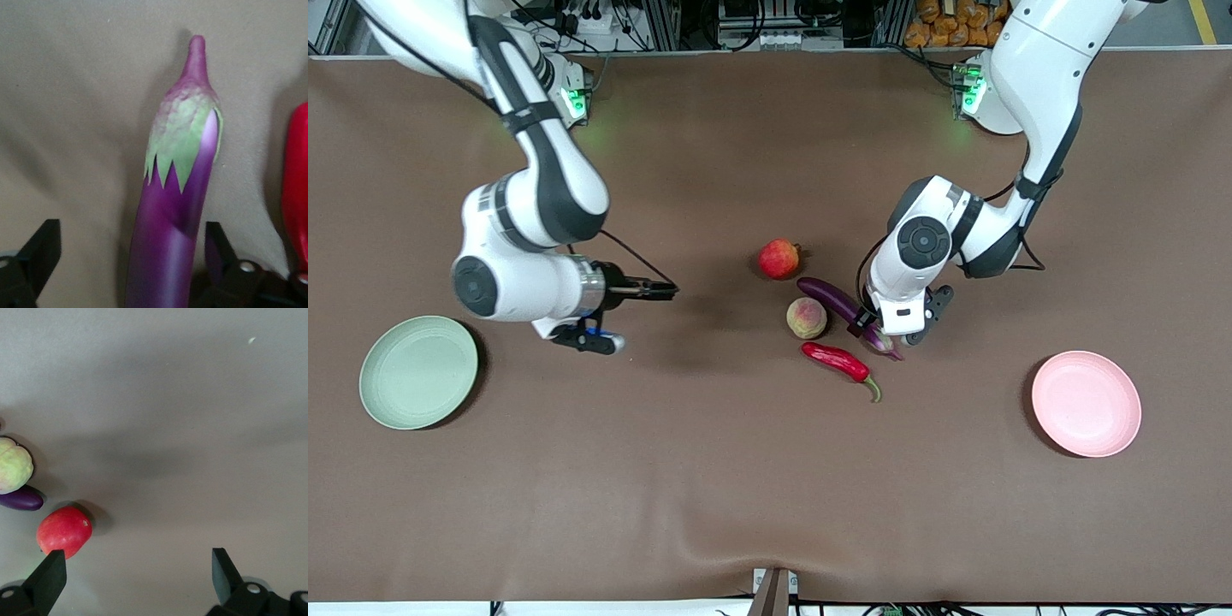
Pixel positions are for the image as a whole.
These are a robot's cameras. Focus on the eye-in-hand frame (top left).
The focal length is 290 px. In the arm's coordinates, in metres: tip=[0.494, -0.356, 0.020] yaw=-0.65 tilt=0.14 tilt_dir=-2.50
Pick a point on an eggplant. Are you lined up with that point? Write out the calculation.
Eggplant: at (171, 227)
Where the gripper would land: (132, 241)
Gap right in the image ≈ 0.022 m
Gap up in the image ≈ 0.018 m
Image right, in the arm's axes = (cos(yaw), sin(yaw)) = (cos(-0.65), sin(-0.65)) = (0.796, -0.605)
Image up, in the arm's axes = (-sin(yaw), cos(yaw)) = (0.605, 0.796)
Move = gap right × image right + gap up × image up = 0.022 × (0.796, -0.605) + 0.018 × (0.605, 0.796) = (0.028, 0.001) m
New position = tip + move = (0.494, -0.356) + (0.028, 0.001) = (0.522, -0.355) m
Distance to move = √(0.028² + 0.001²) = 0.028 m
Lined up (within 0.02 m)? 0.028 ≥ 0.02, so no
